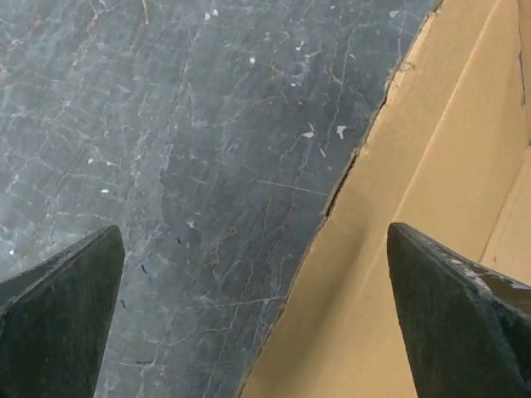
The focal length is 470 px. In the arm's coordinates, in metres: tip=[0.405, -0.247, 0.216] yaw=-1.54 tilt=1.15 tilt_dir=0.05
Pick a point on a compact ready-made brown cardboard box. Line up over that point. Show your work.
Compact ready-made brown cardboard box: at (526, 50)
Where the gripper would land: (262, 273)
Error right in the image ≈ 0.139 m
Error up in the image ≈ 0.102 m
Image right, in the arm's axes = (cos(yaw), sin(yaw)) = (cos(-1.54), sin(-1.54)) = (0.031, -1.000)
Image up, in the arm's axes = (-sin(yaw), cos(yaw)) = (1.000, 0.031)
Move = error right · image right + error up · image up = 0.139 · (0.031, -1.000) + 0.102 · (1.000, 0.031) = (0.106, -0.136) m
Target = tip + move = (0.405, -0.247) + (0.106, -0.136) = (0.511, -0.383) m
Distance to move = √(0.106² + (-0.136)²) = 0.172 m
Lined up before moving (within 0.02 m)? 0.172 ≥ 0.02, so no
